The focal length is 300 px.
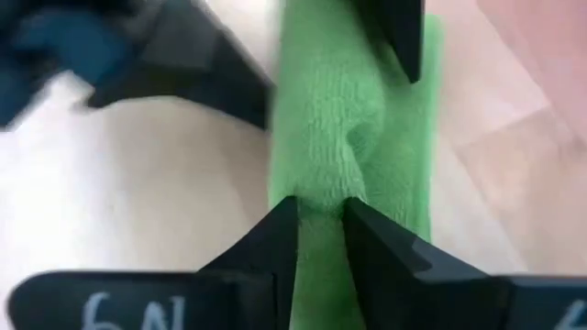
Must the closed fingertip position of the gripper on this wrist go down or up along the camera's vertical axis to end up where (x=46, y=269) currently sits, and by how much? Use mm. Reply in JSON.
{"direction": "down", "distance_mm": 29}

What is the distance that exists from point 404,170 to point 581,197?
0.232 ft

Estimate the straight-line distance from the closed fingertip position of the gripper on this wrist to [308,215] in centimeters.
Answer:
0.6

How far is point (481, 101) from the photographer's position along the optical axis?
0.13 meters

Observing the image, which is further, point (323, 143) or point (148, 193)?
point (148, 193)

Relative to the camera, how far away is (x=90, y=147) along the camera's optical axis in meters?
0.14

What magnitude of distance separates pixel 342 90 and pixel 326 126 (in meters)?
0.02

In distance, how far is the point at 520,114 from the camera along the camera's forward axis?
0.419 ft

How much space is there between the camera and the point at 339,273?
0.331 feet

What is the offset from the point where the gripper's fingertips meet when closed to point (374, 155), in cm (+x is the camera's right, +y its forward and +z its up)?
(2.3, 1.2, 2.2)

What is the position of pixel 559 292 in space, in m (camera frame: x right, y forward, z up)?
(0.030, 0.034, -0.015)

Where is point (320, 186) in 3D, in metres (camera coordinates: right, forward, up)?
(0.010, 0.107, -0.008)

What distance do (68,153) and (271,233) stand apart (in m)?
0.13

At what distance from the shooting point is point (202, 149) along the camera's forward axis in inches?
5.46

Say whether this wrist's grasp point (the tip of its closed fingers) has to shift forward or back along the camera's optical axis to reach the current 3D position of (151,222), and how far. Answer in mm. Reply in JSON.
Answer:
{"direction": "forward", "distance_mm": 23}

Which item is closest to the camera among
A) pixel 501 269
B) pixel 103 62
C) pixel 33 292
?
pixel 33 292

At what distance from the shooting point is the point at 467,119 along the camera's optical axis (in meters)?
0.13

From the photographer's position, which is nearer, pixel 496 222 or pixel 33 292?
pixel 33 292

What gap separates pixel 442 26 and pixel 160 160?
0.15 metres

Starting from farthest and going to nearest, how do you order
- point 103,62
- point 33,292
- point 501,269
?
point 501,269 → point 103,62 → point 33,292

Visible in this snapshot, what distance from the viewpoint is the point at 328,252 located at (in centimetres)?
10.3

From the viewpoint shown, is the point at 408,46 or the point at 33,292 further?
the point at 408,46

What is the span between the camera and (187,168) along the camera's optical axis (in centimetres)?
13.7

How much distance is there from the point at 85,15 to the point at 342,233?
0.10 metres

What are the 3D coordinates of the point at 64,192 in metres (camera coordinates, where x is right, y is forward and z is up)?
(-0.109, 0.140, -0.013)

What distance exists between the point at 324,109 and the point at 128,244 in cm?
10.4

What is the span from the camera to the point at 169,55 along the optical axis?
96mm
